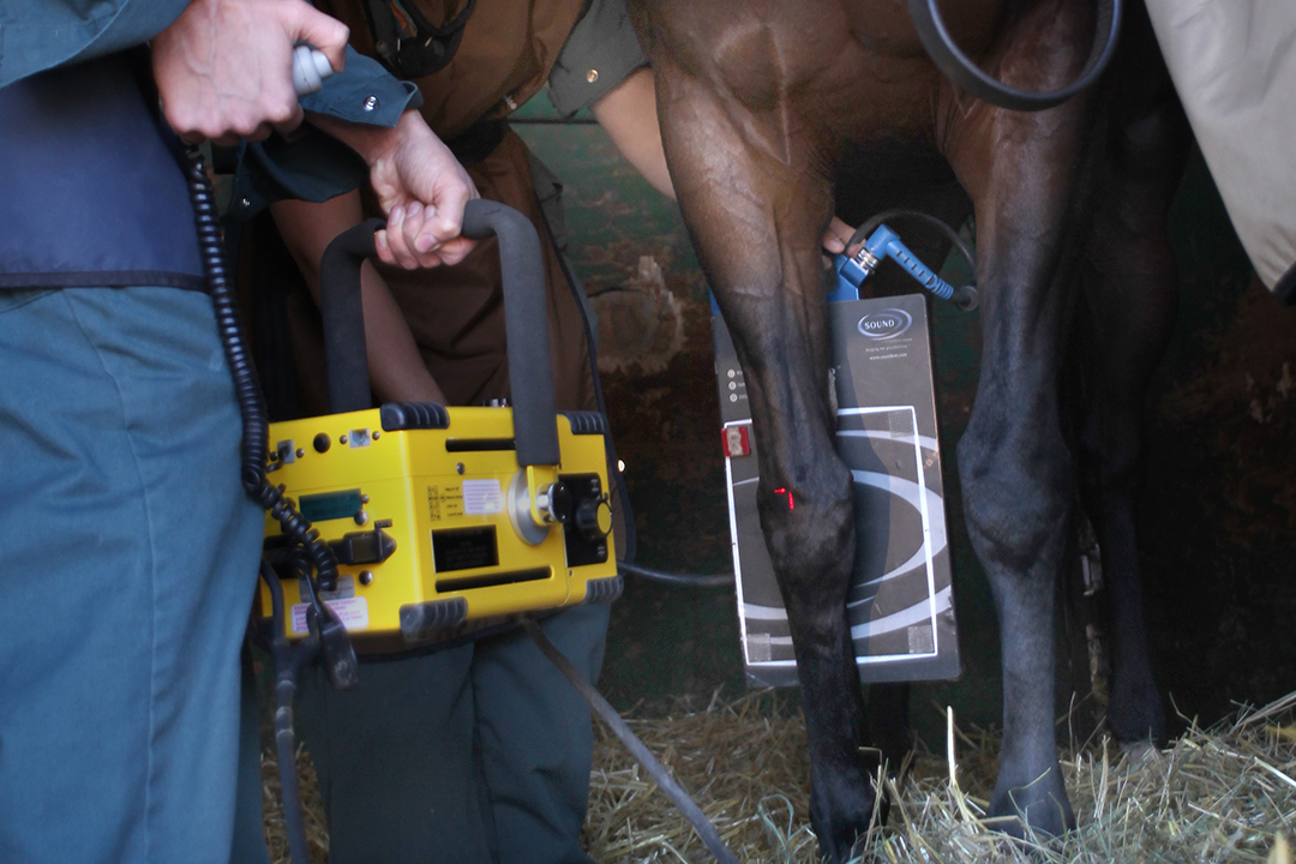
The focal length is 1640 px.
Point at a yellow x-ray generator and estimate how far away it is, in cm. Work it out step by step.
Position in the image: (443, 475)
Endpoints: (432, 635), (471, 204)
Size in pixels = sqrt((471 - 432)**2 + (635 - 204)**2) = 433 px
Real size ~ 41.0 cm
Depth = focal length * real size / size in pixels = 1640 * 41.0 / 433 = 155.3 cm
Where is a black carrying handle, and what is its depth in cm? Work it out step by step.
Position in the image: (515, 323)
Endpoints: (321, 281), (549, 354)
Size in pixels = sqrt((549 - 321)**2 + (354 - 281)**2) = 239 px
Real size ~ 23.2 cm
Depth = focal length * real size / size in pixels = 1640 * 23.2 / 239 = 159.2 cm
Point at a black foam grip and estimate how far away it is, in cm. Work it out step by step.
Position in the image: (522, 328)
Endpoints: (499, 204), (546, 462)
Size in pixels = sqrt((546 - 499)**2 + (462 - 204)**2) = 262 px
Real size ~ 25.3 cm
Depth = focal length * real size / size in pixels = 1640 * 25.3 / 262 = 158.4 cm
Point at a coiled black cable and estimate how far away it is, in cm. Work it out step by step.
Position in the image: (246, 381)
Endpoints: (189, 151), (317, 610)
Size in pixels = sqrt((317 - 189)**2 + (610 - 151)**2) = 477 px
Real size ~ 41.2 cm
Depth = focal length * real size / size in pixels = 1640 * 41.2 / 477 = 141.7 cm
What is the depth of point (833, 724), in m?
1.802
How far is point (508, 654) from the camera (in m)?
1.969
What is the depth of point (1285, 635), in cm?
218.4
